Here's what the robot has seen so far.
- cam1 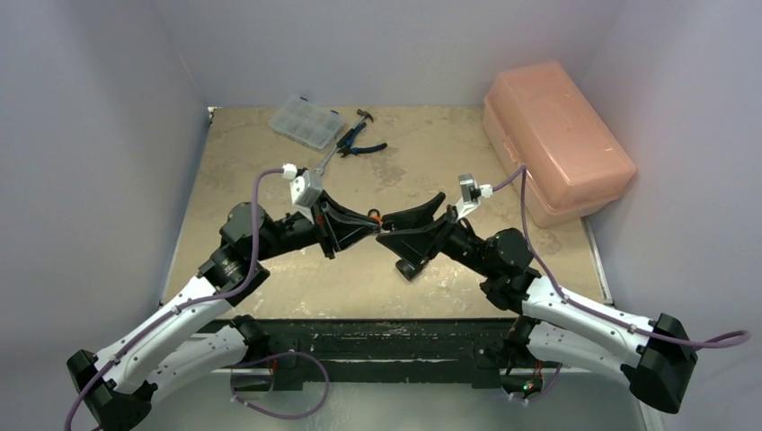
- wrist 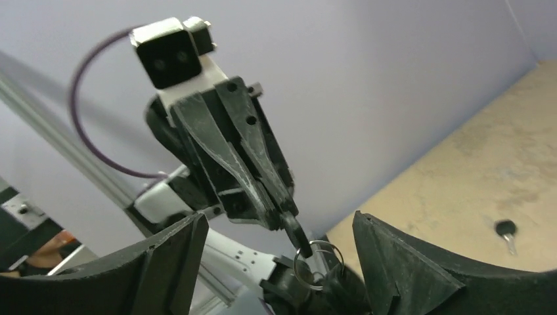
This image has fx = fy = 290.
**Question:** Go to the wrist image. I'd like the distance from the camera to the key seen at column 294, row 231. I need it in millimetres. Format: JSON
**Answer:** {"result_mm": 136}

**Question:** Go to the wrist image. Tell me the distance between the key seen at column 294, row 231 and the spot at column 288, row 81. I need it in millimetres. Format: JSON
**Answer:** {"result_mm": 600}

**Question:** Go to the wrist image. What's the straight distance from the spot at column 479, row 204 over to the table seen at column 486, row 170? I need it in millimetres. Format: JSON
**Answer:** {"result_mm": 90}

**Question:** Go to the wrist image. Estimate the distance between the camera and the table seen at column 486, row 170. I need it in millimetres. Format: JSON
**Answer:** {"result_mm": 552}

